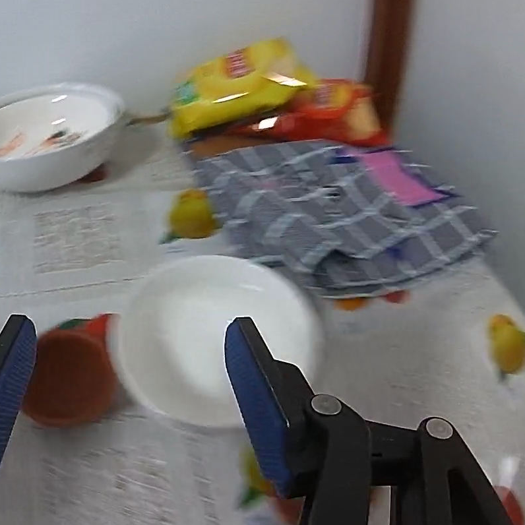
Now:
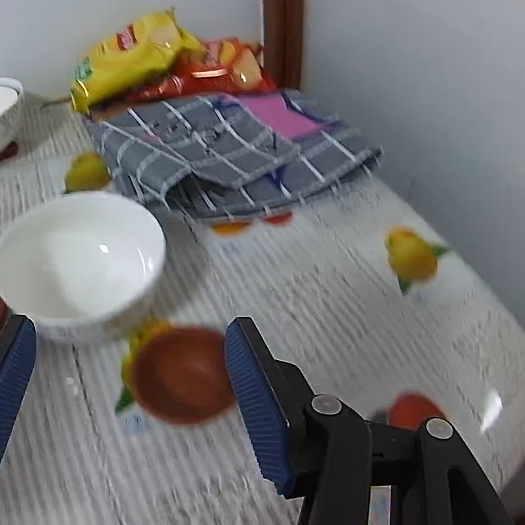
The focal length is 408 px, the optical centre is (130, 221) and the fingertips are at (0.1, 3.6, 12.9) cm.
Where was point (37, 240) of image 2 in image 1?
[154, 303]
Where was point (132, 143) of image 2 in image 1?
[258, 197]
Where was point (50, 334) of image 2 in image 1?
[165, 422]
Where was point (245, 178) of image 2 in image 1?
[373, 250]
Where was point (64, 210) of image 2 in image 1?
[191, 272]
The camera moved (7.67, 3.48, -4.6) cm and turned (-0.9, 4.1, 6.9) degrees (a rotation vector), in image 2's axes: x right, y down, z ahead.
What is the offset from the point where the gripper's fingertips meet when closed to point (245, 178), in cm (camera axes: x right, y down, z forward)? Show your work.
Match in image 1: (373, 250)
Lens distortion: too large to triangulate
Estimated depth ≈ 36.0 cm
Right of the camera ≈ 10.4 cm
Down from the camera ≈ -4.0 cm
Offset = (right, down, depth) − fingertips = (10.4, -4.0, 36.0) − (0.1, 3.6, 12.9) = (10.3, -7.6, 23.1) cm
If I closed now, would that point be between the fingertips? no
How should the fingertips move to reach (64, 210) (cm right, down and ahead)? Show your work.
Match in image 1: (191, 272)
Lens distortion: small
With the camera's turn undone = (191, 272) rotated by (0.9, -4.1, -6.9) degrees = (167, 259)
Shift in x = 167 − 64 = 103 px
Pixels from centre = 167 − 130 = 37 px
Depth = (focal length × move right − pixels from centre × move ahead) ÷ shift = (408 × 7.67 − 37 × (-4.6)) ÷ 103 = (3129.36 − (-170.2)) ÷ 103 = 3299.56 ÷ 103 = 32.0 cm
Right of the camera = (x − centre x) × depth ÷ focal length = (64 − 130) × 32.0 ÷ 408 = -5.2 cm
Down from the camera = (y − centre y) × depth ÷ focal length = (210 − 221) × 32.0 ÷ 408 = -0.9 cm
Offset = (right, down, depth) − fingertips = (-5.2, -0.9, 32.0) − (0.1, 3.6, 12.9) = (-5.3, -4.5, 19.1) cm
If I closed now, would that point be between the fingertips? no
